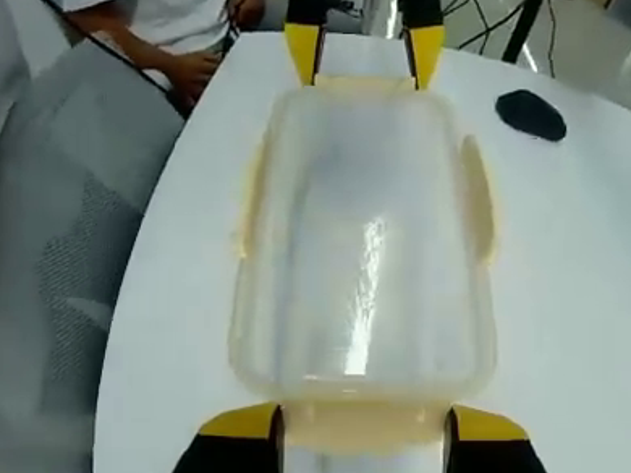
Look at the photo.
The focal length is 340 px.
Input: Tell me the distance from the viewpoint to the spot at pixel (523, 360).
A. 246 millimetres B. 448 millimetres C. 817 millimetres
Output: A
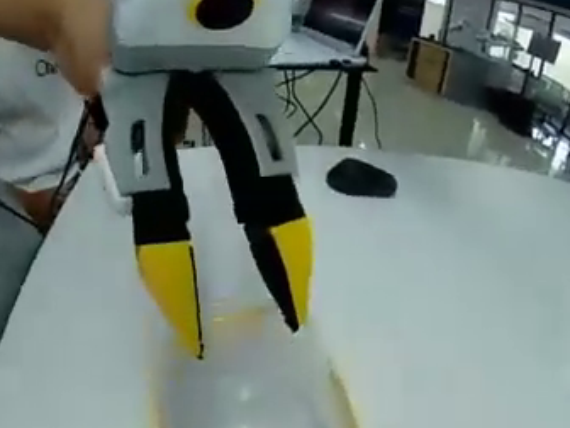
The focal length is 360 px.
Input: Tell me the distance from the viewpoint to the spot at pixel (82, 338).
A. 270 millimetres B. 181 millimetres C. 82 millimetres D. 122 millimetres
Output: A
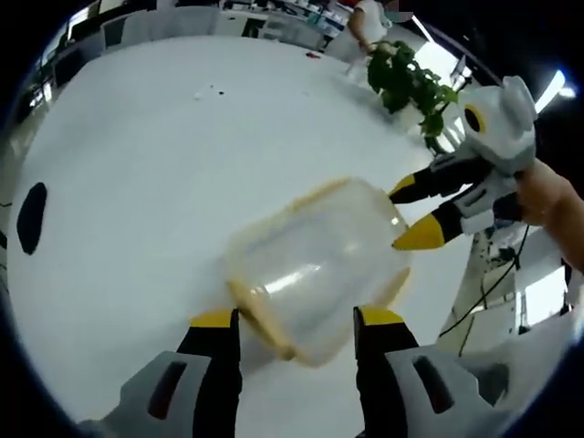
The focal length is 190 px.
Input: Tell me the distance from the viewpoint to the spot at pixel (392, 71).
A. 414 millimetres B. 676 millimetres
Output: A
